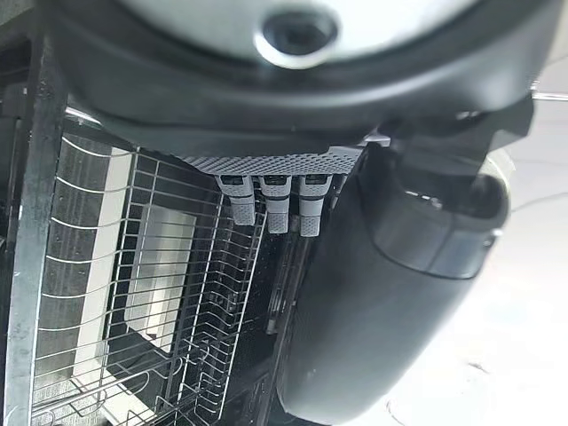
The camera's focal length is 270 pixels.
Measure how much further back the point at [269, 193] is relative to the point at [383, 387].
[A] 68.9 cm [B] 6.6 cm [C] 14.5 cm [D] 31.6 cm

[B]

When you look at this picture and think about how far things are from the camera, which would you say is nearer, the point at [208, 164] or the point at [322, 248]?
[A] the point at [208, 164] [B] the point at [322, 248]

[B]

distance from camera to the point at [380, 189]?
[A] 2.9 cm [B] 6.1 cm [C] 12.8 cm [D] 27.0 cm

[B]

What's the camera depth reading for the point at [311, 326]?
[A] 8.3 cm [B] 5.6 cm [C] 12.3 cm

[A]

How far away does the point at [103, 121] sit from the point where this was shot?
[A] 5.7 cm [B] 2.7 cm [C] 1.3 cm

[A]

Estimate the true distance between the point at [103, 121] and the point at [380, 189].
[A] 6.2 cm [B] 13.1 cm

[A]

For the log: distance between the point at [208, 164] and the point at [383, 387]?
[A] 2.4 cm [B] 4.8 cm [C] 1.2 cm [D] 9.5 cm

[D]

